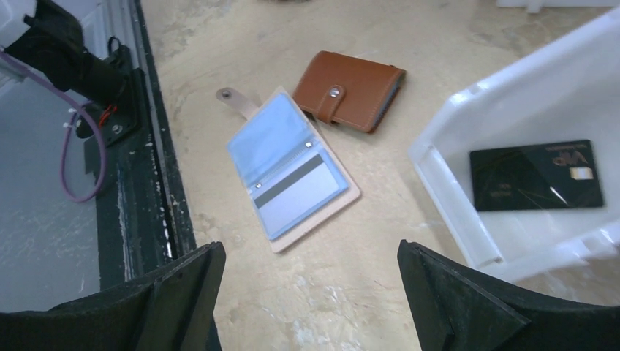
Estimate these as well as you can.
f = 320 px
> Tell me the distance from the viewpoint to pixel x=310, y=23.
Approximately 40.6 cm
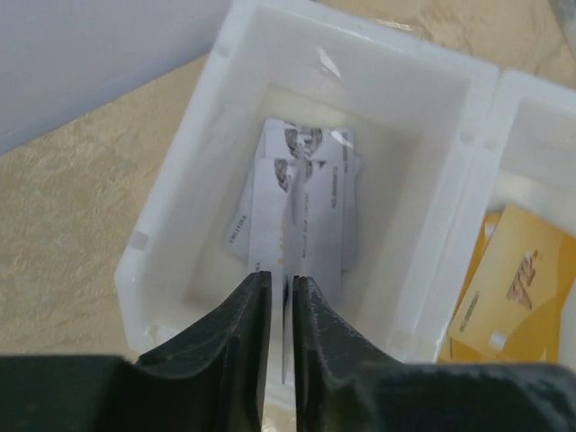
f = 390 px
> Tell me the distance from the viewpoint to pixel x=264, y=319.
Approximately 11.8 cm
